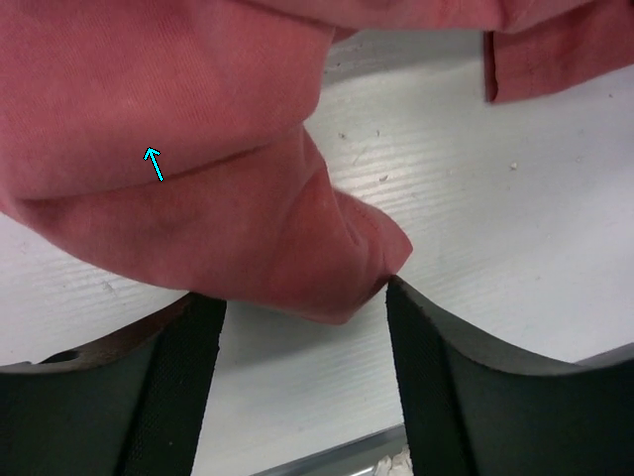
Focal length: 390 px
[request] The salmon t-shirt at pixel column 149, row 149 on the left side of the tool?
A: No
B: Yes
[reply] B
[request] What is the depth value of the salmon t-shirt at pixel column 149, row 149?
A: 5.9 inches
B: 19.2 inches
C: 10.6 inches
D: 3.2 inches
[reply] D
